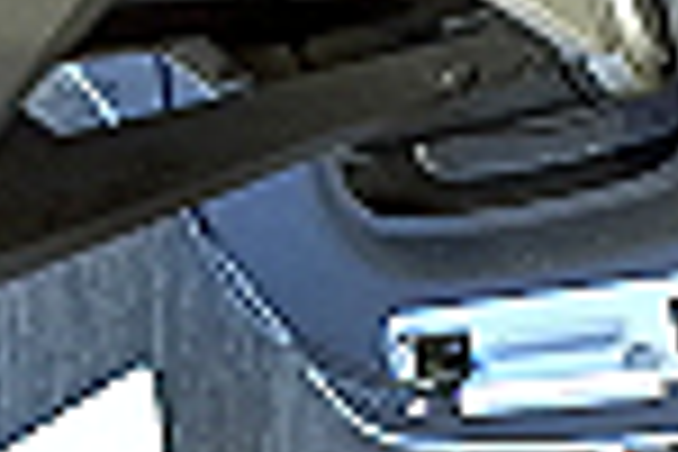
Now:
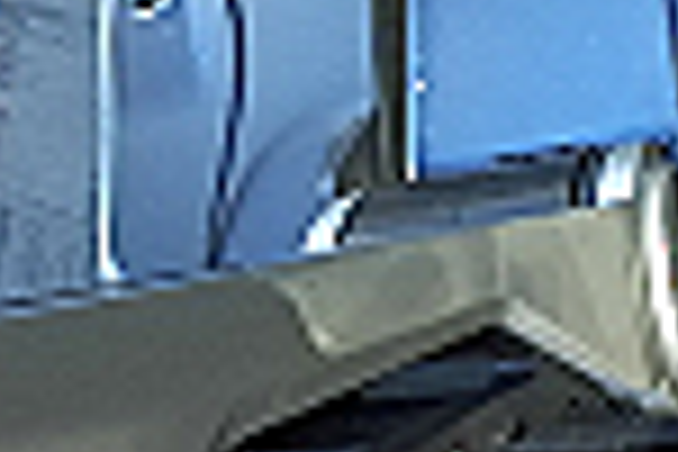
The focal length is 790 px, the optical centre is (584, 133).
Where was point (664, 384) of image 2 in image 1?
[618, 51]
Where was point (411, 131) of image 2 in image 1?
out of view
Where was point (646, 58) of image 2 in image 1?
out of view
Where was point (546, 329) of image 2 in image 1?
out of view
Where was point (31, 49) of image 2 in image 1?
out of view
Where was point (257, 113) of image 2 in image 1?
out of view
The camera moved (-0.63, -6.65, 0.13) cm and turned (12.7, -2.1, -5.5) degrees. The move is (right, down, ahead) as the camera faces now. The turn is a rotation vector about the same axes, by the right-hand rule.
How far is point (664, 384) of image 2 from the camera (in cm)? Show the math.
In image 1: (618, 51)
Lens distortion: small
Without the rotation = (618, 51) rotated by (-12.7, 2.1, 5.5) degrees = (647, 232)
Parallax in y = 232 - 384 = -152 px
Pixels from centre = 232 - 133 = 99 px
Depth = (focal length × move down - pixels from centre × move ahead) / parallax = (790 × (-6.65) - 99 × 0.13) / (-152) = (-5253.5 - 12.87) / (-152) = -5266.37 / (-152) = 34.6 cm
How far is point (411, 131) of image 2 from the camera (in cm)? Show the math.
In image 1: out of view, so can't triangulate
Estimated depth ≈ 51.6 cm
